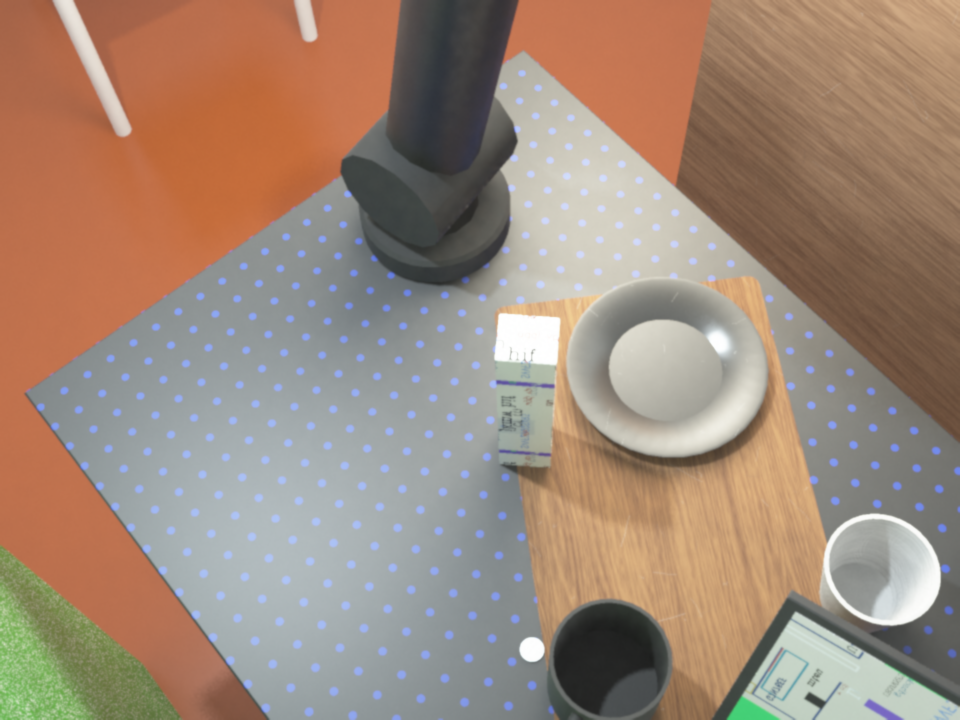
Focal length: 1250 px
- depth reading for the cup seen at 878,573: 1022 mm.
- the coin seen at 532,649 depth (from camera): 1006 mm.
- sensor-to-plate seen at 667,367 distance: 1111 mm.
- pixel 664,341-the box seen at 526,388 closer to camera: The box seen at 526,388.
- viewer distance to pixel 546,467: 1075 mm.
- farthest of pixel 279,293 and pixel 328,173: Pixel 328,173.
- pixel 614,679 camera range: 991 mm.
